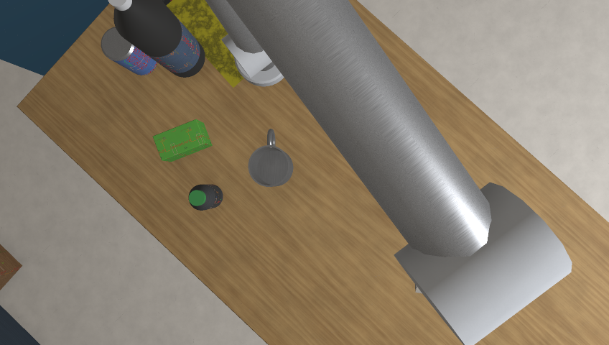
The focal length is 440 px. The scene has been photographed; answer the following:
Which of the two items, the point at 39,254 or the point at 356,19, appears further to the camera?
the point at 39,254

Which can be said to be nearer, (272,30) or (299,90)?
(272,30)

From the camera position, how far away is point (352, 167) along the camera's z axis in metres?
0.328

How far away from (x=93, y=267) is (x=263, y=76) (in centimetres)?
124.7

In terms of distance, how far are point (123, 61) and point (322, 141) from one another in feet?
1.391

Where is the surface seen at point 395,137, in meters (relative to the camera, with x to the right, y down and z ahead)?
(0.062, -0.024, 0.298)

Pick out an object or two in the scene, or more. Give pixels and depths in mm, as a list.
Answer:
- box (182, 141): 887 mm
- mug (270, 164): 933 mm
- can (126, 53): 832 mm
- bottle (205, 197): 843 mm

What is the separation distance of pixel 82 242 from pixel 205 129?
110.2 cm

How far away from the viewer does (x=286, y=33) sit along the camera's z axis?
0.942ft

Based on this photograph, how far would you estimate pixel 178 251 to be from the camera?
94.1 cm

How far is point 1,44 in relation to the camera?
3.771ft

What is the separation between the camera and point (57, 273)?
1.734 m

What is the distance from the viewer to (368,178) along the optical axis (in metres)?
0.318

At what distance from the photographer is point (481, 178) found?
0.916 meters

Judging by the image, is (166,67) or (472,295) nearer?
(472,295)

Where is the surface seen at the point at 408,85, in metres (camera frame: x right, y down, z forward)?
(0.221, -0.184, 0.927)

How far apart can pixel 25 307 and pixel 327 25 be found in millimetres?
1937

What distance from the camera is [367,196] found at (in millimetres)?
926
